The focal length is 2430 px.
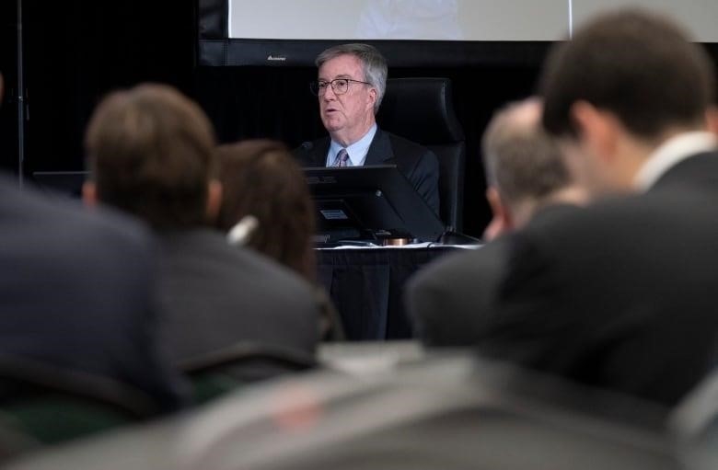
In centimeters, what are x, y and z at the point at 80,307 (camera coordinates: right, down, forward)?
(-27, 7, 237)

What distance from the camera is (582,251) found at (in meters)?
2.65

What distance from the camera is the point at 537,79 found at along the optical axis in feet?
42.4

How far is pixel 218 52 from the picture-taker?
11891 millimetres

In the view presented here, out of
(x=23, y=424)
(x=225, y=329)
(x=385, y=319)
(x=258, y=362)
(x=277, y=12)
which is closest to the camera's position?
(x=23, y=424)

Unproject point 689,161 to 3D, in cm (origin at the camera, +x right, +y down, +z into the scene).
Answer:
(41, -9, 300)

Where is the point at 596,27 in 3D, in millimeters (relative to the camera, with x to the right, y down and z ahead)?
(290, -254, 2965)

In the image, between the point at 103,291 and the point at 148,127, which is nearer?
the point at 103,291

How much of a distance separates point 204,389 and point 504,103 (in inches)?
413

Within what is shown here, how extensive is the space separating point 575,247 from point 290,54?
373 inches

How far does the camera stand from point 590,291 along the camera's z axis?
8.71 feet

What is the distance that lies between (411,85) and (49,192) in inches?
131

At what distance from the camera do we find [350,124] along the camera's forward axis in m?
10.1

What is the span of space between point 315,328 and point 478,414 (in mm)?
2281

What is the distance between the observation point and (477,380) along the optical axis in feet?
3.81

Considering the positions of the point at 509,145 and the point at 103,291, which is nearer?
the point at 103,291

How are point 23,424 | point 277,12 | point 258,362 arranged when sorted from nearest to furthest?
point 23,424 → point 258,362 → point 277,12

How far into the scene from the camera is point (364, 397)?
1.11 meters

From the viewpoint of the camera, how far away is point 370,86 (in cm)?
1021

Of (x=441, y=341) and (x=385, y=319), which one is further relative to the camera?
(x=385, y=319)

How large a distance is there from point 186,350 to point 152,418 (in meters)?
0.73

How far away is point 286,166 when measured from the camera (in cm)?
412

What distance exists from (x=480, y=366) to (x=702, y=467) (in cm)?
22
